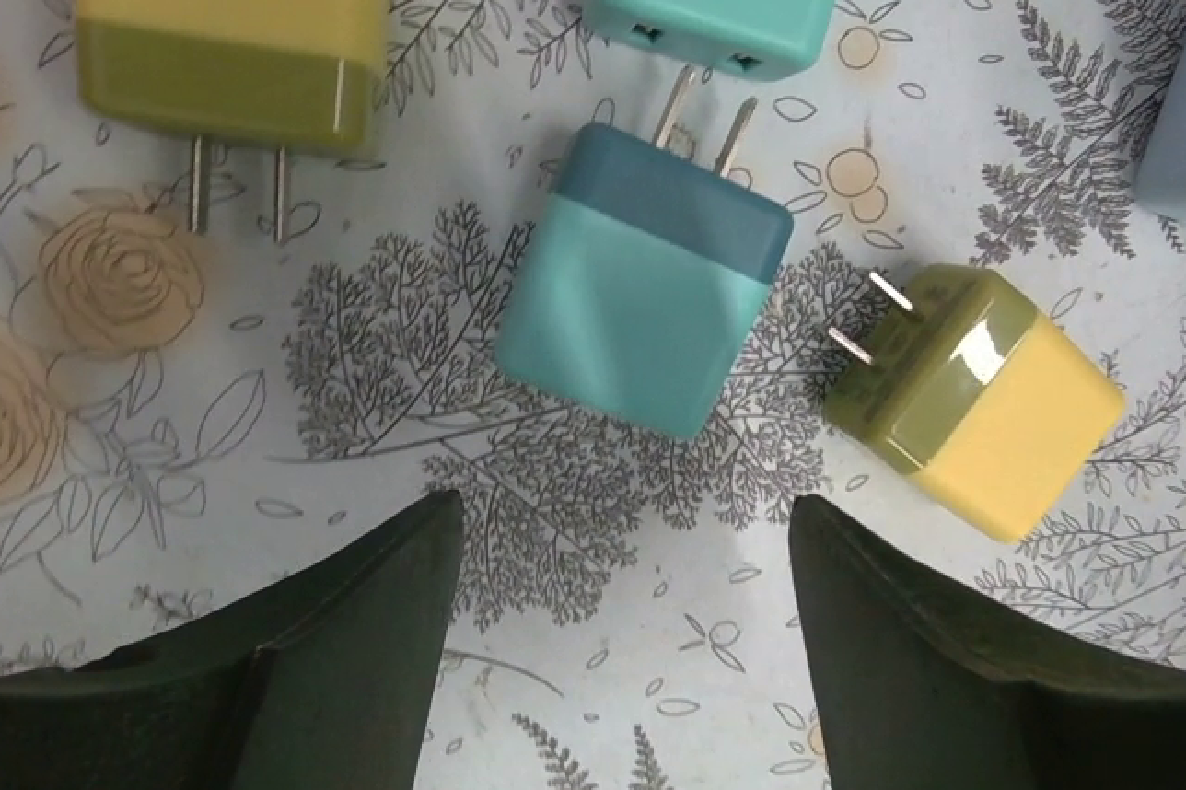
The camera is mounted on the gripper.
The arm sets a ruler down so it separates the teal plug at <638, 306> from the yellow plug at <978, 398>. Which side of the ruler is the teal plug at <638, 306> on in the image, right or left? Left.
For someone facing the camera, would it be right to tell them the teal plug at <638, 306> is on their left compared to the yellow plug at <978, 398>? No.
